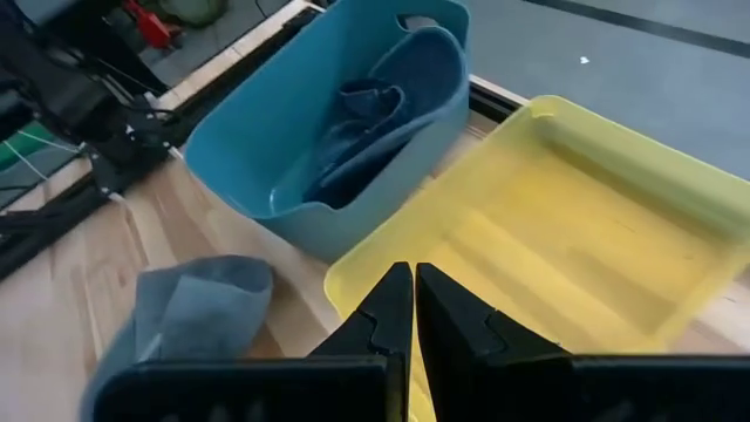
To be level with the yellow tray located at (563,235), the gripper must still advance 7.9 inches.
Relative to the gripper, the blue bin located at (306,140) is on the left.
The left-right offset of the yellow tray located at (563,235) with respect to the end effector is 5.7 inches right.
